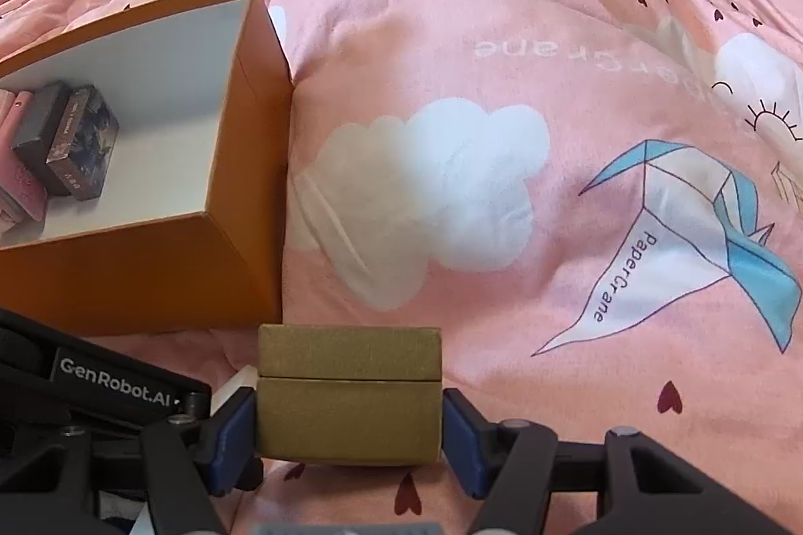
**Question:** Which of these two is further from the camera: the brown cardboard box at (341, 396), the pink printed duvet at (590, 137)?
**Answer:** The pink printed duvet.

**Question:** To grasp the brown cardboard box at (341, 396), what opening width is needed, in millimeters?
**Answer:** 52mm.

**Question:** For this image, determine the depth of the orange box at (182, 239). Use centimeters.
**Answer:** 22.3cm.

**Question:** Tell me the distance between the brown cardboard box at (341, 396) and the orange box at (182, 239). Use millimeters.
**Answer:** 125mm.

